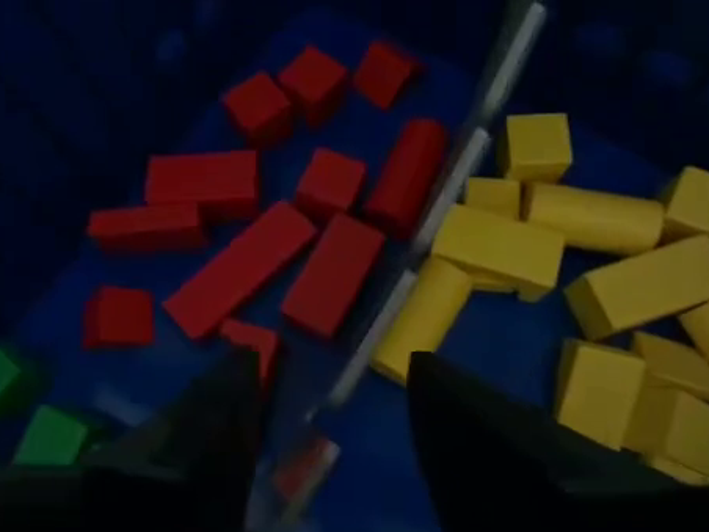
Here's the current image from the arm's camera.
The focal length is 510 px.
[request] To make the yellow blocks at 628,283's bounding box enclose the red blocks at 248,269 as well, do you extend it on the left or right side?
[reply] left
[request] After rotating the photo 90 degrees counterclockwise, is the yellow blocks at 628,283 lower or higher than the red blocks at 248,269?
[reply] higher
